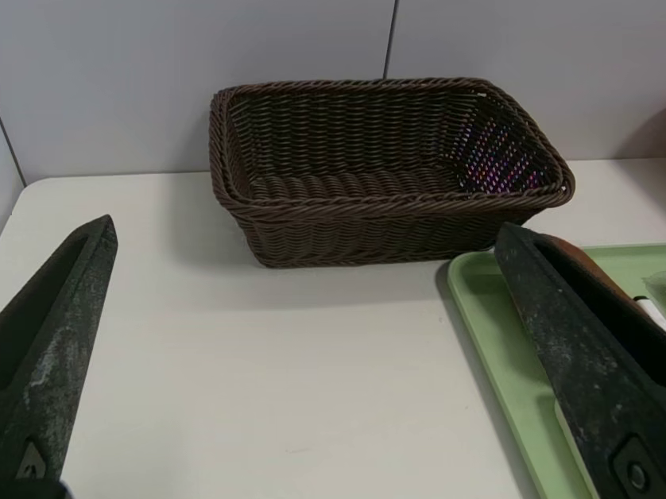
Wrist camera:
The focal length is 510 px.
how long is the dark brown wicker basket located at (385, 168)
30.0 cm
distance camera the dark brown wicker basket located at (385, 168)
58.0 cm
